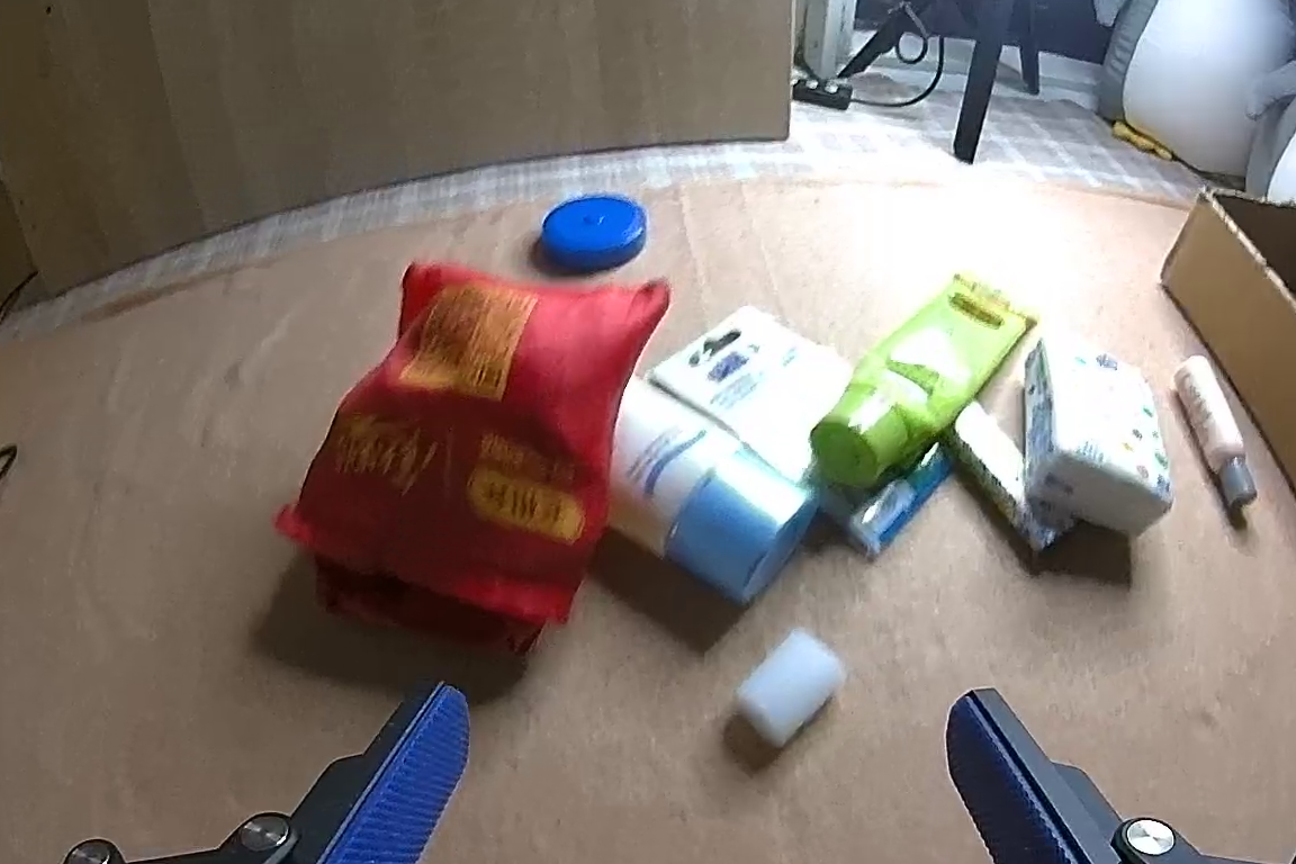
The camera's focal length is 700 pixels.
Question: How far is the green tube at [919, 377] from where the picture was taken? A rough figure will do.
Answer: I'd say 9 in.

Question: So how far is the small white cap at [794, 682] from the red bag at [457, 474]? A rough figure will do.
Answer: They're about 4 in apart.

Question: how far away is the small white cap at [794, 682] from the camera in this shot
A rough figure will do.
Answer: Close to 8 in.

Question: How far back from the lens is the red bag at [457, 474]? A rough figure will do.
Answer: Roughly 7 in from the viewpoint.

